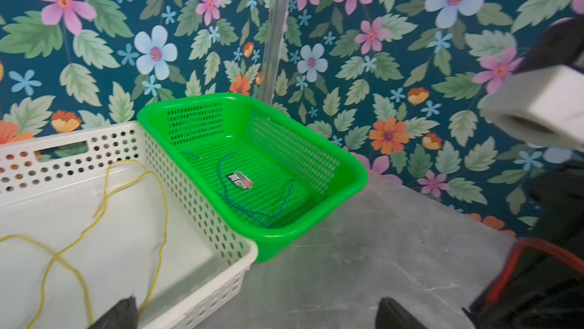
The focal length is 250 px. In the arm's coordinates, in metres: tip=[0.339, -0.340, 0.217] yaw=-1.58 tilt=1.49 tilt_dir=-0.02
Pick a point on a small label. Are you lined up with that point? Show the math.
Small label: at (240, 180)
Where the gripper would land if lowered straight down: below the image
Gap right in the image ≈ -0.018 m
Gap up in the image ≈ 0.350 m
Image right, in the arm's axes = (cos(yaw), sin(yaw)) = (cos(-1.58), sin(-1.58)) = (-0.009, -1.000)
Image up, in the arm's axes = (-sin(yaw), cos(yaw)) = (1.000, -0.009)
Move = gap right · image right + gap up · image up = -0.018 · (-0.009, -1.000) + 0.350 · (1.000, -0.009) = (0.350, 0.015) m
Goal = tip + move = (0.339, -0.340) + (0.350, 0.015) = (0.689, -0.325) m
Length of the move = √(0.350² + 0.015²) = 0.350 m
Lined up (within 0.02 m)? 0.350 ≥ 0.02, so no
